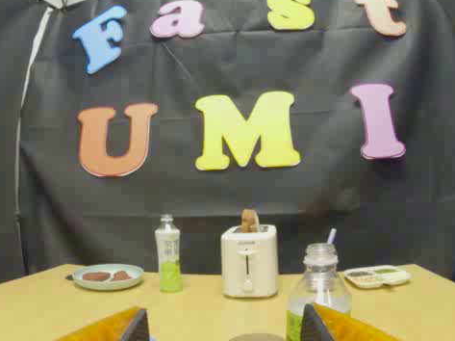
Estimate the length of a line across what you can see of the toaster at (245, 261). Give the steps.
Actual span ≈ 12.4 cm
Edges: (221, 263), (277, 260)
Apparent span = √((277 − 221)² + (263 − 260)²) = 56 px
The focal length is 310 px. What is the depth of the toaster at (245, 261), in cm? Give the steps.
Distance = focal length × actual span ÷ apparent span = 310 × 12.4 ÷ 56 = 68.6 cm
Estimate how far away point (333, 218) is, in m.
0.91
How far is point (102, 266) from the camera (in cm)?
81.2
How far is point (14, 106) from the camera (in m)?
1.00
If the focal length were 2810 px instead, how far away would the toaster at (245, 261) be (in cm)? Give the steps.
Distance = focal length × actual span ÷ apparent span = 2810 × 12.4 ÷ 56 = 622.2 cm
